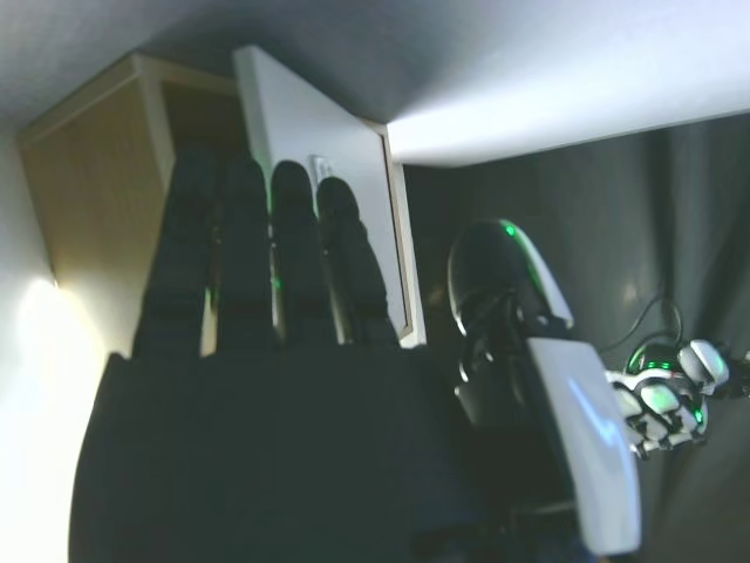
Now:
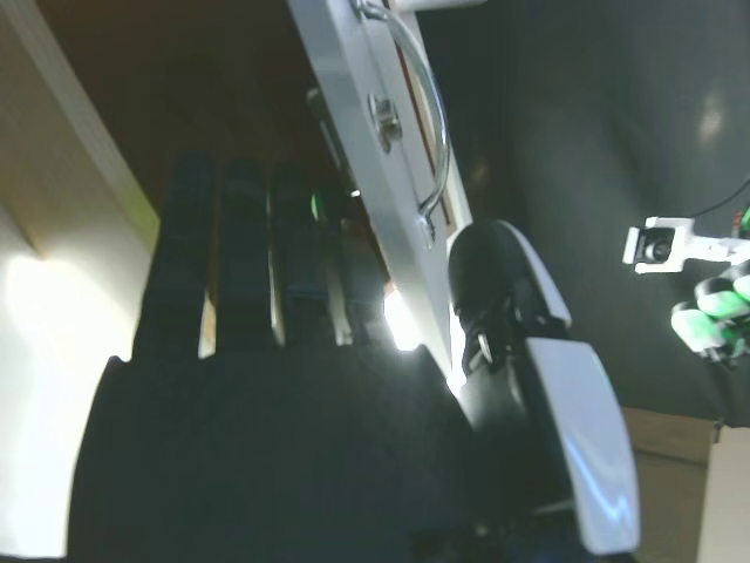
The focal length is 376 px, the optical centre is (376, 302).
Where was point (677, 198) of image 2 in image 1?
[595, 342]
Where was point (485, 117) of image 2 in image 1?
[448, 250]
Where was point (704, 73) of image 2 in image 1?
[616, 249]
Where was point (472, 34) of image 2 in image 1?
[446, 186]
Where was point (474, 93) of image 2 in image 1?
[441, 229]
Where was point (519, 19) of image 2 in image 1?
[483, 183]
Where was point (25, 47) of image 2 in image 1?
[153, 143]
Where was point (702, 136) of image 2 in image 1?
[614, 295]
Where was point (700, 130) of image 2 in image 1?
[612, 291]
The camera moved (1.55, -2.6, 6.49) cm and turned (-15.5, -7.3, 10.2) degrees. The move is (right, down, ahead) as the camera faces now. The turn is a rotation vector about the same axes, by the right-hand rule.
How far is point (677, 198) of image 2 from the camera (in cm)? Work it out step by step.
Match in image 1: (595, 342)
Lens distortion: too large to triangulate
Depth ≈ 61.9 cm
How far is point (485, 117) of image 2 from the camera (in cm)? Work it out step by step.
Match in image 1: (448, 250)
Lens distortion: small
With the camera's turn undone = (448, 250) rotated by (15.5, 7.3, -10.2) degrees = (486, 118)
Shift in x = 486 − 485 = 1 px, too small to triangulate
Depth ≈ 68.6 cm
